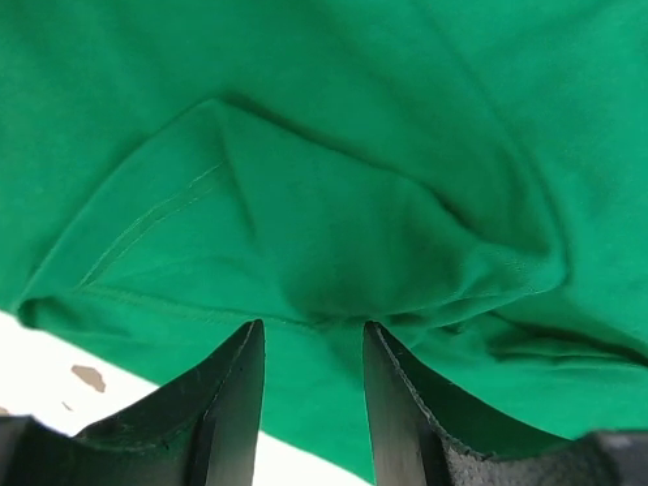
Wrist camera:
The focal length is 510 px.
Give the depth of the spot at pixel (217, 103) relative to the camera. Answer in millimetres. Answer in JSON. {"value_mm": 141}
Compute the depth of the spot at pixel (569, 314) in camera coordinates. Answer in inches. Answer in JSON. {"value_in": 6.1}
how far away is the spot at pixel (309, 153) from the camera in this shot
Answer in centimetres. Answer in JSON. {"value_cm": 14.4}
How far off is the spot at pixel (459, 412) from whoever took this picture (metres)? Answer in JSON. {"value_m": 0.082}
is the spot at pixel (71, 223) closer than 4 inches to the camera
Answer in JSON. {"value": false}
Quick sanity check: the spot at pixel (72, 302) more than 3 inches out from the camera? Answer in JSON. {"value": true}
